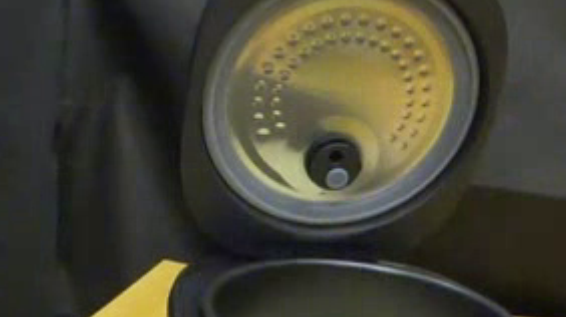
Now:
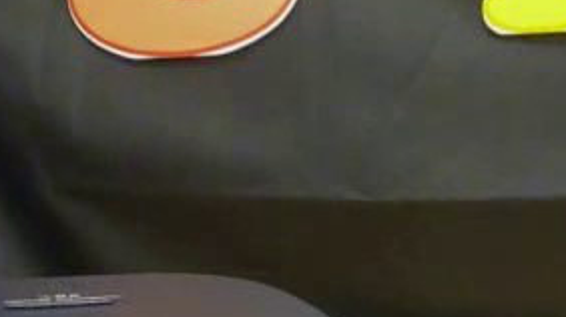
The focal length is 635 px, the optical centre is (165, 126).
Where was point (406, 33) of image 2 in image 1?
[522, 59]
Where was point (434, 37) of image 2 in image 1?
[543, 66]
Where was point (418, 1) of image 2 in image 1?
[536, 35]
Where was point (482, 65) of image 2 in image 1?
out of view
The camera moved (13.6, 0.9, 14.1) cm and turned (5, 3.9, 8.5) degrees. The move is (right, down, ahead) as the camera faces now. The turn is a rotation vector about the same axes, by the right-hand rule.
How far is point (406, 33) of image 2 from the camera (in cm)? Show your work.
In image 1: (522, 59)
Lens distortion: too large to triangulate
Depth ≈ 55.6 cm
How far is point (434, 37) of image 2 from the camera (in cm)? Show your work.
In image 1: (543, 66)
Lens distortion: too large to triangulate
Depth ≈ 54.5 cm
